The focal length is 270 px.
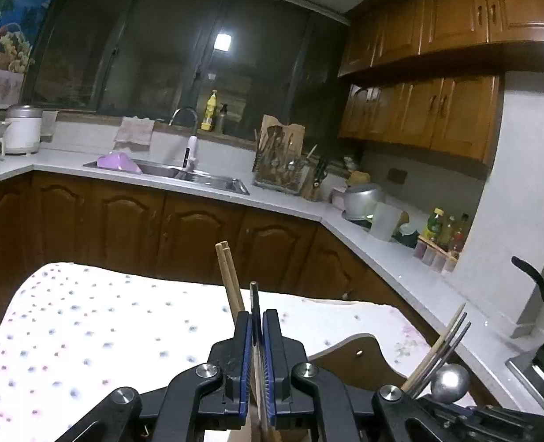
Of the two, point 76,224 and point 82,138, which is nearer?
point 76,224

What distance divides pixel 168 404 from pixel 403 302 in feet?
2.439

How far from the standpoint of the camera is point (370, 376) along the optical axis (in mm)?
179

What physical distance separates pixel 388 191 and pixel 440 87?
2.657 ft

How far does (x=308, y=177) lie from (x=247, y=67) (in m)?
0.874

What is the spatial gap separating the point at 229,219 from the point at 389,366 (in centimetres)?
105.9

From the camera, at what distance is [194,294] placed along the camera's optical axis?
449 millimetres

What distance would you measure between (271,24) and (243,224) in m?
1.493

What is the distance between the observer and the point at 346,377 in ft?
0.575

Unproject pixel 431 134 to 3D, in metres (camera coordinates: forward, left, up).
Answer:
(0.990, -0.690, 0.388)

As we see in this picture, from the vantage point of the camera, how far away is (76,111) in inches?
52.84

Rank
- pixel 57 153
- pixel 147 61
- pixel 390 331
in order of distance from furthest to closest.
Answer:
pixel 147 61
pixel 57 153
pixel 390 331

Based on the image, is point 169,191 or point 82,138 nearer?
point 169,191

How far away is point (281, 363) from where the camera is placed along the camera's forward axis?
80 mm

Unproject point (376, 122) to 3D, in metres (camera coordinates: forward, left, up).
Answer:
(1.412, -0.598, 0.572)

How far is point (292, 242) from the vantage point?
4.253ft

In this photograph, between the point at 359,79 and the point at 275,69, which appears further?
the point at 275,69

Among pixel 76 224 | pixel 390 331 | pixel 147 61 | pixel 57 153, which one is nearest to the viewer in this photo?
pixel 390 331

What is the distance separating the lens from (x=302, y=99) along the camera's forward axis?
70.19 inches

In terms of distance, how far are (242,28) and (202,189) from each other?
4.279 ft

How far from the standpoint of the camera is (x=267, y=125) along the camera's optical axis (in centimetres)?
156.5

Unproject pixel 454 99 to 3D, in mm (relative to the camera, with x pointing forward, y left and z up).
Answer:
(859, -759, 522)

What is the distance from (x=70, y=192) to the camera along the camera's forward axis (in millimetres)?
974
